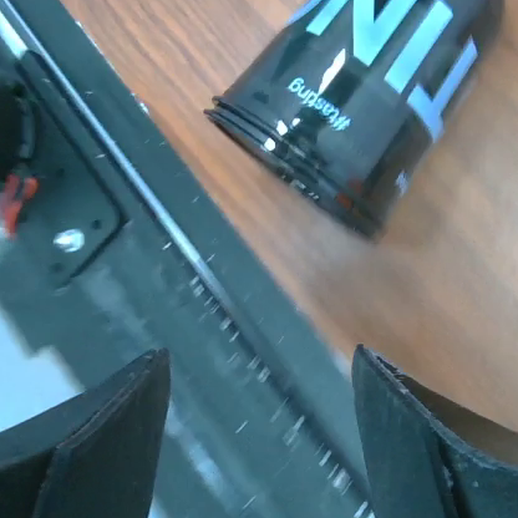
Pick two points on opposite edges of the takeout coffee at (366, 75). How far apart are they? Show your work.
Actual span ≈ 6.8 cm
Endpoints: (287, 26), (442, 123)
Span in the image = √((442 − 287)² + (123 − 26)²) = 183 px
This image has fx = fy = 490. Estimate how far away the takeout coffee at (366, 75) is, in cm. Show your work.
Depth = focal length × actual span ÷ span in the image = 490 × 6.8 ÷ 183 = 18.2 cm
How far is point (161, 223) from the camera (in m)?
0.282
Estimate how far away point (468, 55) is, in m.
0.182
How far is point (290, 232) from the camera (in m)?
0.254
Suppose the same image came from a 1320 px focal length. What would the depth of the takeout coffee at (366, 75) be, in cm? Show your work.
Depth = focal length × actual span ÷ span in the image = 1320 × 6.8 ÷ 183 = 49.0 cm
